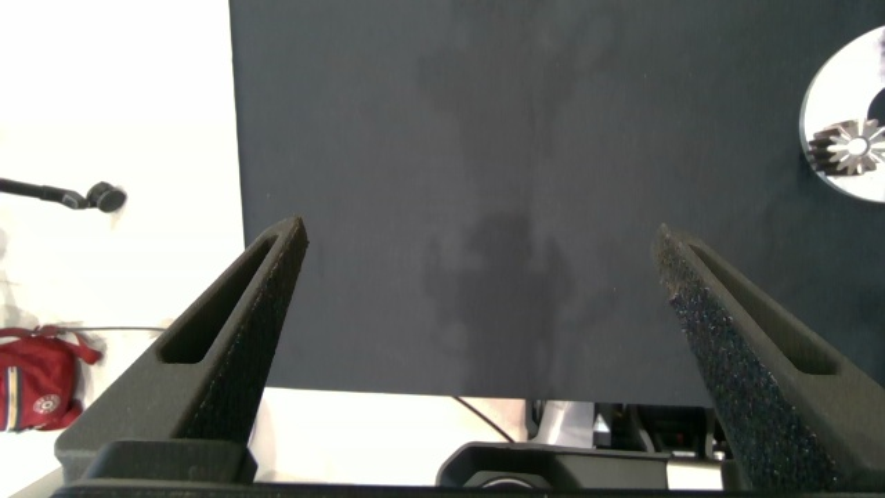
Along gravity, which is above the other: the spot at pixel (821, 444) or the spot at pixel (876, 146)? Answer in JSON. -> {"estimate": "spot at pixel (821, 444)"}
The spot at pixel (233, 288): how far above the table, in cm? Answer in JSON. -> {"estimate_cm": 34.7}
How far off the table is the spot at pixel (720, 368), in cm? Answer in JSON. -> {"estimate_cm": 33.4}
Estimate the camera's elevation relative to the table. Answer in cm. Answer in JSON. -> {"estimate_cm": 43.3}
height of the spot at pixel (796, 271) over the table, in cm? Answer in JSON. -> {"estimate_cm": 0.0}
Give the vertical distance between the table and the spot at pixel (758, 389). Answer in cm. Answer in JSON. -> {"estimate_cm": 34.7}
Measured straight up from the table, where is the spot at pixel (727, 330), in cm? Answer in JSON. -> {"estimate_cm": 33.7}
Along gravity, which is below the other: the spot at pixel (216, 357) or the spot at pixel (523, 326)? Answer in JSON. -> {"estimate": "spot at pixel (523, 326)"}
